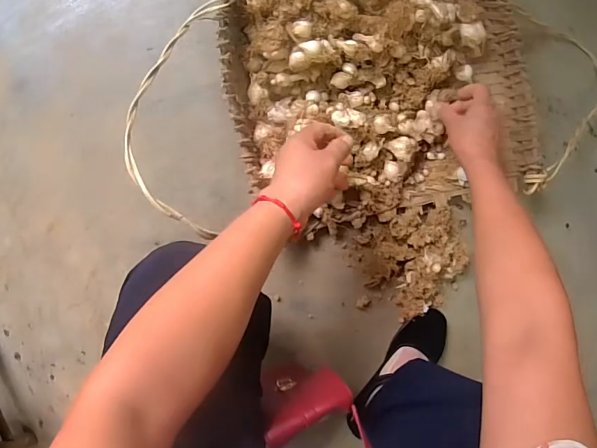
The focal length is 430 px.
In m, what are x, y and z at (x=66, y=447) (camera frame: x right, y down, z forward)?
(-0.141, 0.130, 0.204)

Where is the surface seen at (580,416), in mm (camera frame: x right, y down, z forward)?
(195, 128, 228)

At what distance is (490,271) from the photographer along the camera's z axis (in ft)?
1.170

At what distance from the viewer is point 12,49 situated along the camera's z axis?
1.795 ft

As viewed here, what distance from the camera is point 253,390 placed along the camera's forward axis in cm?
40.0

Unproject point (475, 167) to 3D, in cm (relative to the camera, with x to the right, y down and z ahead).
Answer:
(19.2, -6.4, 44.0)

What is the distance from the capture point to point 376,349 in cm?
64.7

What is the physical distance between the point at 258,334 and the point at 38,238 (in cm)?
42.1

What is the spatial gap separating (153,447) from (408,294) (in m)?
0.457

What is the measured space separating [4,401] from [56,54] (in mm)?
591

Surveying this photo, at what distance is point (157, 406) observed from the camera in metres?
0.261

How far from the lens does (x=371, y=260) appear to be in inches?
24.54

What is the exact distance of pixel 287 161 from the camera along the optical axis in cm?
39.2

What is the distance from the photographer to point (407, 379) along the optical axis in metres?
0.539

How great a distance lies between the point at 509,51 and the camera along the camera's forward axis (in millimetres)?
511
